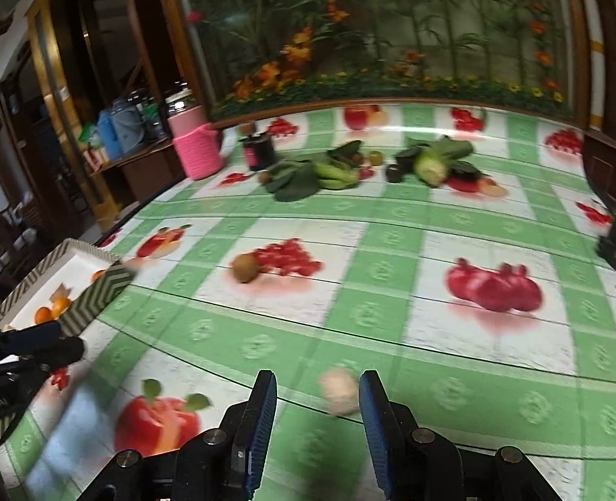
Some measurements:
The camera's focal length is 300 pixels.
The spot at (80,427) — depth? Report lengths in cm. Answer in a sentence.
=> The spot at (80,427) sits 16.1cm from the camera.
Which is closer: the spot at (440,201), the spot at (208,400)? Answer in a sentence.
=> Of the two, the spot at (440,201) and the spot at (208,400), the one nearest the camera is the spot at (208,400).
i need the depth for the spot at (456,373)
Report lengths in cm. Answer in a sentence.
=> Relative to the camera, the spot at (456,373) sits at a depth of 15.7cm.
